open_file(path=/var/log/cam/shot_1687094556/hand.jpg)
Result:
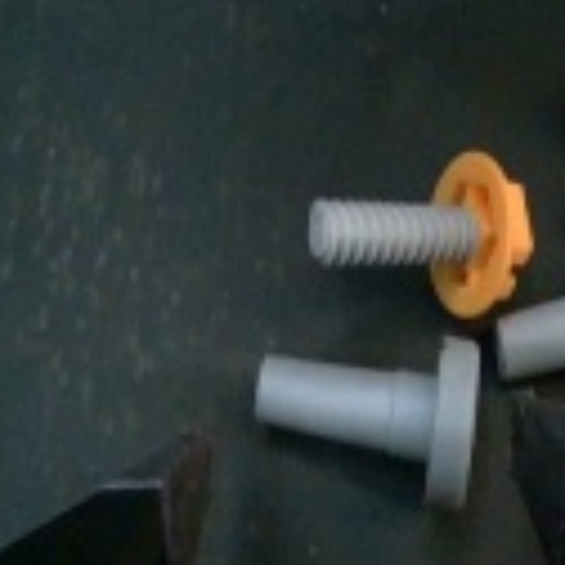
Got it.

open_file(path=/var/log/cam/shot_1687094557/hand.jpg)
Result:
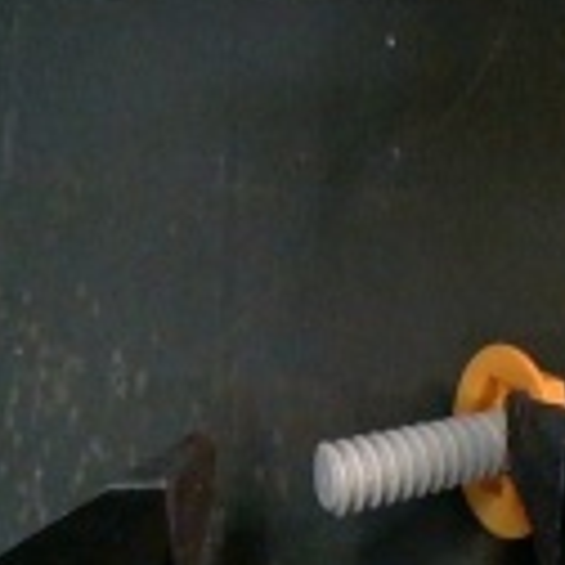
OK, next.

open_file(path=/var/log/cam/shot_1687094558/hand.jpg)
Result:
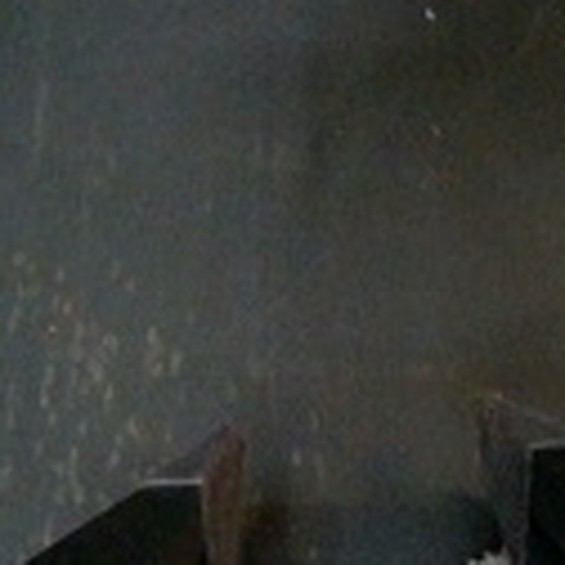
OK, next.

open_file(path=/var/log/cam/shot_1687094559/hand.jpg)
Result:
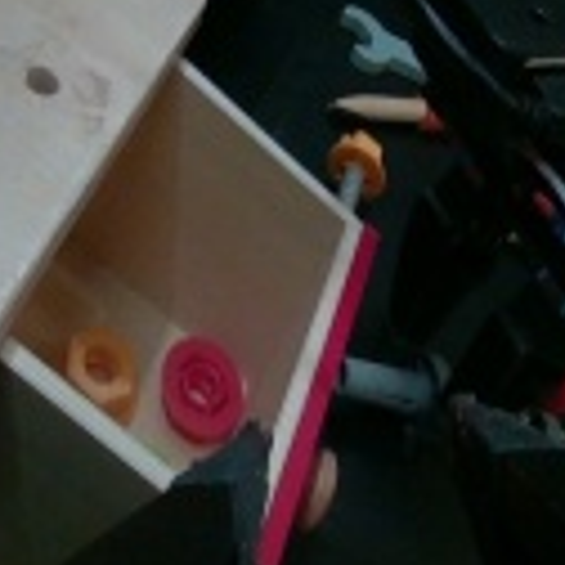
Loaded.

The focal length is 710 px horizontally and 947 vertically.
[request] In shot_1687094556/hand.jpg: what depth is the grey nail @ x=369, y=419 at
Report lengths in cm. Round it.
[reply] Around 18 centimetres
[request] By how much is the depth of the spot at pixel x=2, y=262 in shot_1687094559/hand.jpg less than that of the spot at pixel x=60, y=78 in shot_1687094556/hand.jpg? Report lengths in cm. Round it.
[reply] 5 centimetres
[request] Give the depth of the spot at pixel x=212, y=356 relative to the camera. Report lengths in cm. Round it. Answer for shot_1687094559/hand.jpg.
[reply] Around 30 centimetres
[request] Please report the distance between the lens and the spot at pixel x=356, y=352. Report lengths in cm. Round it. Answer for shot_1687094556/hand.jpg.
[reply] Around 20 centimetres
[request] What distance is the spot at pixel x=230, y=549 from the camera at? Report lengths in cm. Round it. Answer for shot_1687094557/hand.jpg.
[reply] Around 17 centimetres
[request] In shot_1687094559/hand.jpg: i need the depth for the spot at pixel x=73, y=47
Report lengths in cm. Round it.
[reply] Around 21 centimetres
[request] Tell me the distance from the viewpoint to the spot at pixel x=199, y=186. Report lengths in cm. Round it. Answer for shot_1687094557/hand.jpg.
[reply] Around 20 centimetres
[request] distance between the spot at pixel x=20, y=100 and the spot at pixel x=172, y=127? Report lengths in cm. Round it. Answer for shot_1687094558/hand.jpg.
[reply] Around 4 centimetres
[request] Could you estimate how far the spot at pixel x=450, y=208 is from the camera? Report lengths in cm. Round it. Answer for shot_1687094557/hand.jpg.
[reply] Around 20 centimetres
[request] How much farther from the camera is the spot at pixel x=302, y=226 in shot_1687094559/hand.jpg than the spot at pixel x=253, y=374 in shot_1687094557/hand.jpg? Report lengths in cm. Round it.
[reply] 8 centimetres
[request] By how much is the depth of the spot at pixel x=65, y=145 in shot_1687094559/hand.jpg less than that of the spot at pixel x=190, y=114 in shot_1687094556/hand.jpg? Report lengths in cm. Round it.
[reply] 3 centimetres
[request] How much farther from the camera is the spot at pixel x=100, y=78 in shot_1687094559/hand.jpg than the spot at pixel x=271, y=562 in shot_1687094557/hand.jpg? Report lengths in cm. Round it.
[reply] 3 centimetres
